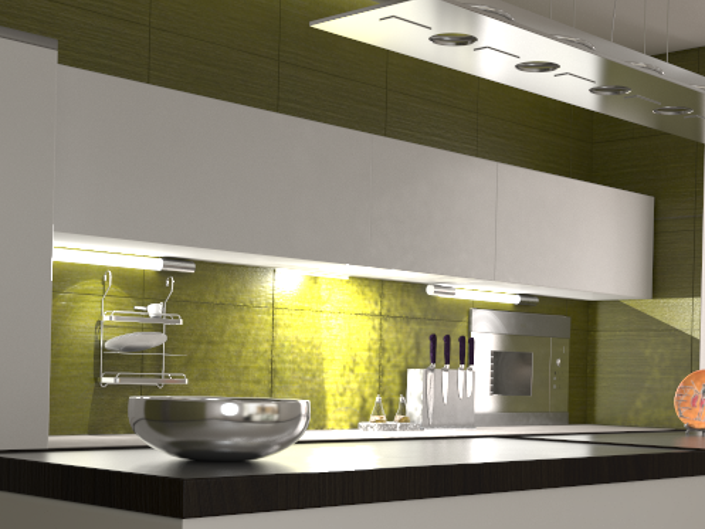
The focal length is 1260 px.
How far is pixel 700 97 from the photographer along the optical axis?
3.11m

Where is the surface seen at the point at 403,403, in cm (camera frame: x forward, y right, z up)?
(449, 18, -50)

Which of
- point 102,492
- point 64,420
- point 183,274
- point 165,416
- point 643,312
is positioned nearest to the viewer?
point 102,492

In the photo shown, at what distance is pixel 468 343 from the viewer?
16.2 ft

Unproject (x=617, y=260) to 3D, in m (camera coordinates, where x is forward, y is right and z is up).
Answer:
(5.11, 1.08, 0.02)

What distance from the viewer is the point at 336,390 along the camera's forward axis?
4.43 meters

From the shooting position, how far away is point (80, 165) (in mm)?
3354

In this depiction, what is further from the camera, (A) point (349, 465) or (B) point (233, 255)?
(B) point (233, 255)

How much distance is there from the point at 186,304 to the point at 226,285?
0.17m

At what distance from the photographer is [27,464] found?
78.2 inches

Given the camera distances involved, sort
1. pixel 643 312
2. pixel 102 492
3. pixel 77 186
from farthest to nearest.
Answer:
pixel 643 312 > pixel 77 186 > pixel 102 492

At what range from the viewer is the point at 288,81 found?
14.2ft

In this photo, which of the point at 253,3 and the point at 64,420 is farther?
the point at 253,3

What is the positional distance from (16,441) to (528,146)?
286 cm

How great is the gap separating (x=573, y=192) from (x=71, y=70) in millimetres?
2235

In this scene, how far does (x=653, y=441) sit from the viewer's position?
10.3 ft

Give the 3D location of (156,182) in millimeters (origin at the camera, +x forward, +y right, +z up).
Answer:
(3520, -537, 223)

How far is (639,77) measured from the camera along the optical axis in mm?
2934

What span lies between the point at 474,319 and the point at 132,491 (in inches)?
129

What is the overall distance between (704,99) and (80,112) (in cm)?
160

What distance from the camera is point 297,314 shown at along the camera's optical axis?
4.31 meters

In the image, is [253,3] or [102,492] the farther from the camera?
[253,3]

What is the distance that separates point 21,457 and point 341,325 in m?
2.39
